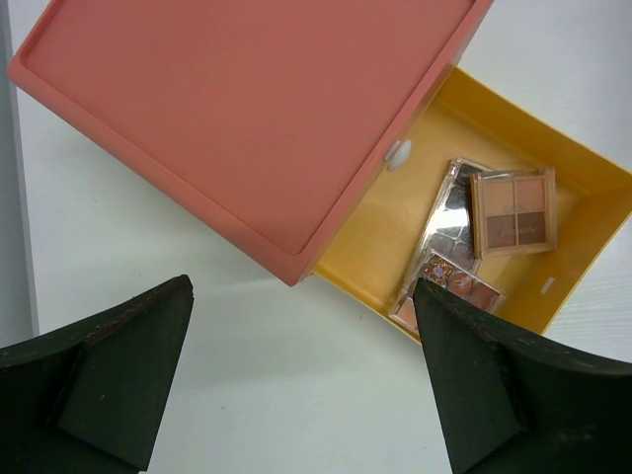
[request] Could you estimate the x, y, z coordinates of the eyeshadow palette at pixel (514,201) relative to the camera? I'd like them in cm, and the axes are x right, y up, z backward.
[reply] (15.8, 2.9, -31.1)
